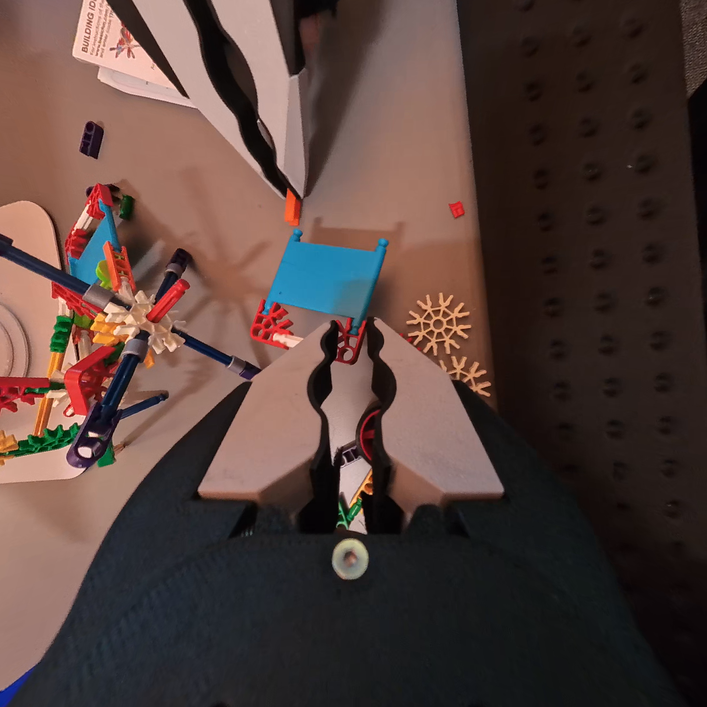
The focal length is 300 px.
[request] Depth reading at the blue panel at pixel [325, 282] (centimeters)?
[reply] 15.9 cm
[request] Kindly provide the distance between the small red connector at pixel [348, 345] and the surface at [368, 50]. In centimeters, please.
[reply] 18.7 cm
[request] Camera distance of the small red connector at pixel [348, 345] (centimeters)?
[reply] 15.1 cm
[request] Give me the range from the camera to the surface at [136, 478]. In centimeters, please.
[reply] 23.6 cm
